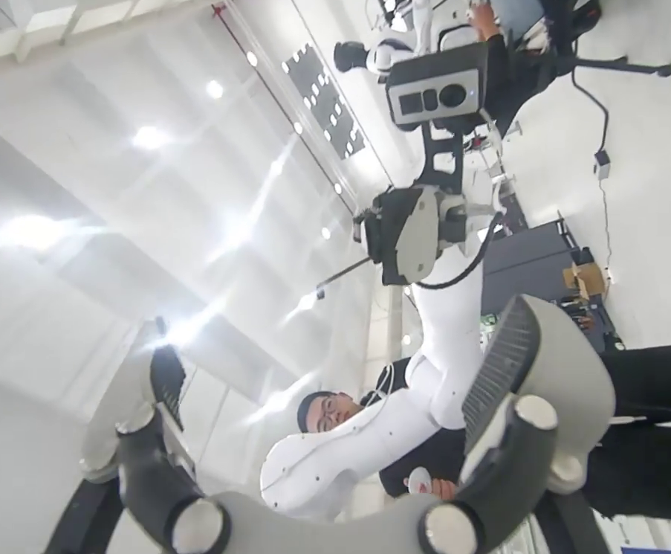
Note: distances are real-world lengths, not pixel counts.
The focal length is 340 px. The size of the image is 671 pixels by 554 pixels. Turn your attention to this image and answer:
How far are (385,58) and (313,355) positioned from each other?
15.349 feet

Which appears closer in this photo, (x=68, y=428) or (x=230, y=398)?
(x=68, y=428)

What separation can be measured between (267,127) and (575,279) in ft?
17.900

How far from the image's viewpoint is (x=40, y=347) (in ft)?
10.437

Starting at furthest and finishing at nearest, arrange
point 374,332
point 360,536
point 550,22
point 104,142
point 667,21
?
point 374,332
point 104,142
point 550,22
point 667,21
point 360,536

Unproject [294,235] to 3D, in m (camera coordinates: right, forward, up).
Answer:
(-0.771, 6.241, 0.753)

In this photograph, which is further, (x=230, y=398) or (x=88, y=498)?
(x=230, y=398)

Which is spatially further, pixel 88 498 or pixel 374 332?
pixel 374 332

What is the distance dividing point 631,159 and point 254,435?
16.824 feet

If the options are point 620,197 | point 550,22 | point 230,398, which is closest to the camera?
point 550,22

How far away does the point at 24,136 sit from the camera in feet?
11.218

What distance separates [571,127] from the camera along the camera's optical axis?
3.141 metres

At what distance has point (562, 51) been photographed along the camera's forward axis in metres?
1.807

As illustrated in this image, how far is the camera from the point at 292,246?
6131 millimetres

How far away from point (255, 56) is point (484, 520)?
7.723 meters

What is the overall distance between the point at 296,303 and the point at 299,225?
4.951ft

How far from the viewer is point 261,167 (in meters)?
5.949

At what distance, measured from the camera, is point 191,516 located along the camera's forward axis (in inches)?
2.23

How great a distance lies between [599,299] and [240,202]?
5126 millimetres

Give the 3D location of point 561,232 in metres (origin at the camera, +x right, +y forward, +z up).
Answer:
(2.865, 4.318, 0.551)

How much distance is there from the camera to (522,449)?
0.210ft

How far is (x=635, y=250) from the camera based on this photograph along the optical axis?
272.1 centimetres

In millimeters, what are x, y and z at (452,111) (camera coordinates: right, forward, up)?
(82, 242, 116)
